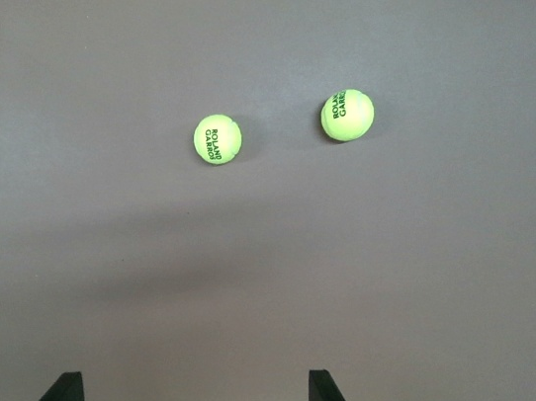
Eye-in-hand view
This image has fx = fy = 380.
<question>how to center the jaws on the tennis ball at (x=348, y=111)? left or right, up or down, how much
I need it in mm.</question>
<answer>179 millimetres right and 186 millimetres up</answer>
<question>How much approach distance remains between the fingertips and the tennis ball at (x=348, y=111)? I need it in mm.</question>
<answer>about 353 millimetres</answer>
